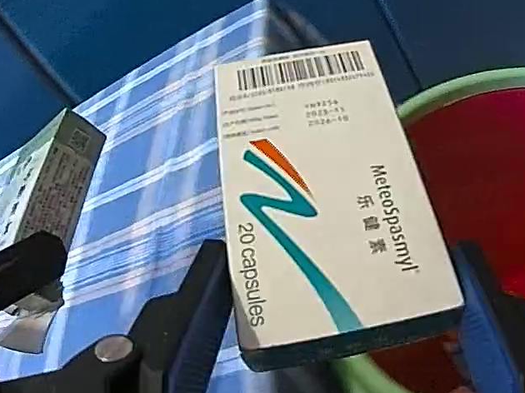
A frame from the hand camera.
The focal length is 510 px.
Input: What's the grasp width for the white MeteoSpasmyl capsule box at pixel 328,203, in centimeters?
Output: 4.8 cm
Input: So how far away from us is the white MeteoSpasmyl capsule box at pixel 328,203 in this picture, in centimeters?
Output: 11.8 cm
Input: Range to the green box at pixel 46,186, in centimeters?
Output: 18.2 cm
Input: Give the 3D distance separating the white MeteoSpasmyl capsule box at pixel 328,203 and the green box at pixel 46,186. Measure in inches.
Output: 5.2 in
